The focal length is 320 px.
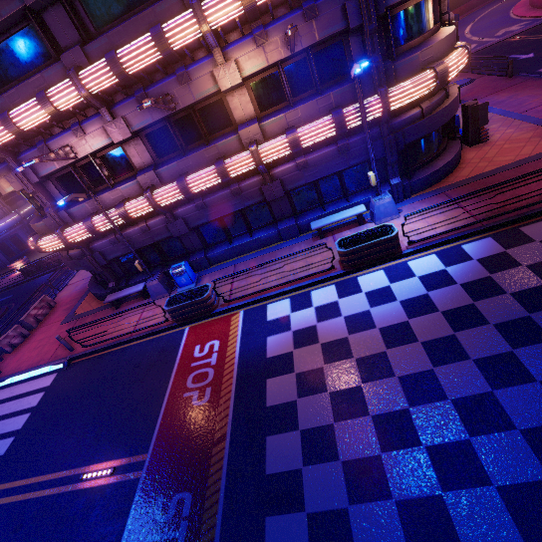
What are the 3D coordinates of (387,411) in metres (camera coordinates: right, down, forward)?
(2.80, 3.43, 7.57)

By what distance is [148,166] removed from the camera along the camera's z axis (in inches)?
573

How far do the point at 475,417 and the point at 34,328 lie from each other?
22920 mm

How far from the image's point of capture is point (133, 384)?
39.2 feet

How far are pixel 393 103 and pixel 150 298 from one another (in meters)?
14.1

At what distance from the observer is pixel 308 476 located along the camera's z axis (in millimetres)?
7025

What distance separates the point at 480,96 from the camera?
22.1m

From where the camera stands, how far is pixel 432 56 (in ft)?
41.2

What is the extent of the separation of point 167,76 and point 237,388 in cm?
1179

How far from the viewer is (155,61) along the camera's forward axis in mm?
11695

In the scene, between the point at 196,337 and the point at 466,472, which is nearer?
the point at 466,472

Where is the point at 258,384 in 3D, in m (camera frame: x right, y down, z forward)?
(-0.39, 3.53, 9.70)

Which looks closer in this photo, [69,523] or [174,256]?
[69,523]

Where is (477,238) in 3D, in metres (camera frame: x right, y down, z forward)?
(7.20, -1.09, 11.32)

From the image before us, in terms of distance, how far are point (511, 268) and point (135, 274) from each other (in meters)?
17.1

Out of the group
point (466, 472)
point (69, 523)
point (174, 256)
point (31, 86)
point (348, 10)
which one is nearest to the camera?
point (466, 472)

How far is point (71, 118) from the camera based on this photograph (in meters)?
13.2

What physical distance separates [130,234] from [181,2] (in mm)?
9579

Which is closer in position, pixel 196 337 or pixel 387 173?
pixel 196 337

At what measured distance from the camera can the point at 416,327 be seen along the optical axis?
9242 mm

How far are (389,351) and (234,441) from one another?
4955mm

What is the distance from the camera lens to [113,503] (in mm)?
8231

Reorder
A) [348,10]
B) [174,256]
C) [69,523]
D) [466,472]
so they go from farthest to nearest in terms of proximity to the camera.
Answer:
[174,256]
[348,10]
[69,523]
[466,472]
